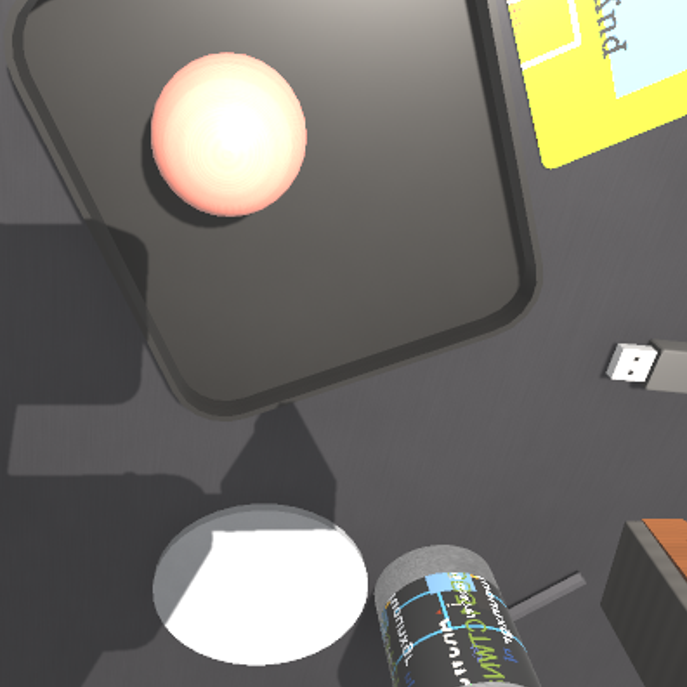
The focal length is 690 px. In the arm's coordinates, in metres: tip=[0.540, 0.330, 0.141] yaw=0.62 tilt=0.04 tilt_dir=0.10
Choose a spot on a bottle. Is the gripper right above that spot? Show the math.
Bottle: at (464, 673)
Where the gripper would land: (252, 206)
Offset right in the image ~ 0.066 m
Offset up in the image ~ -0.143 m
Image right, in the arm's axes = (cos(yaw), sin(yaw)) = (cos(0.62), sin(0.62)) = (0.814, 0.581)
Image up, in the arm's axes = (-sin(yaw), cos(yaw)) = (-0.581, 0.814)
Move = offset right * image right + offset up * image up = 0.066 * (0.814, 0.581) + (-0.143) * (-0.581, 0.814) = (0.137, -0.078) m
New position = tip + move = (0.540, 0.330) + (0.137, -0.078) = (0.677, 0.252) m
Distance to move = sqrt(0.137**2 + (-0.078)**2) = 0.158 m
Lined up (within 0.02 m)? 0.158 >= 0.02, so no
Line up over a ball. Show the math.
Ball: at (228, 134)
Where the gripper would land: (252, 206)
Offset right in the image ~ -0.006 m
Offset up in the image ~ 0.028 m
Image right, in the arm's axes = (cos(yaw), sin(yaw)) = (cos(0.62), sin(0.62)) = (0.814, 0.581)
Image up, in the arm's axes = (-sin(yaw), cos(yaw)) = (-0.581, 0.814)
Move = offset right * image right + offset up * image up = -0.006 * (0.814, 0.581) + 0.028 * (-0.581, 0.814) = (-0.021, 0.019) m
New position = tip + move = (0.540, 0.330) + (-0.021, 0.019) = (0.519, 0.349) m
Distance to move = sqrt((-0.021)**2 + 0.019**2) = 0.028 m
Lined up to begin with (within 0.02 m)? 0.028 >= 0.02, so no
